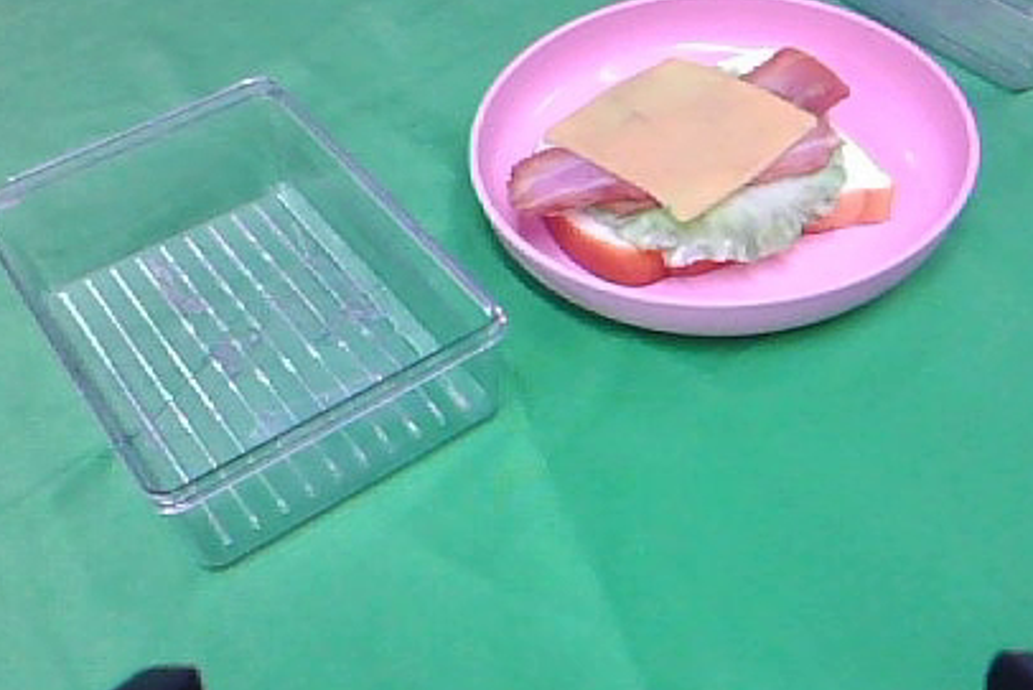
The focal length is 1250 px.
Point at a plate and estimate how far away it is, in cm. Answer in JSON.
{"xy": [909, 115], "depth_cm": 54.9}
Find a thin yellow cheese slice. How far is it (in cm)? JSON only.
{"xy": [688, 131], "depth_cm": 51.2}
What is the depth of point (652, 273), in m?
0.499
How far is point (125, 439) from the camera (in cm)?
41.2
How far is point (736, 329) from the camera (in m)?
0.475
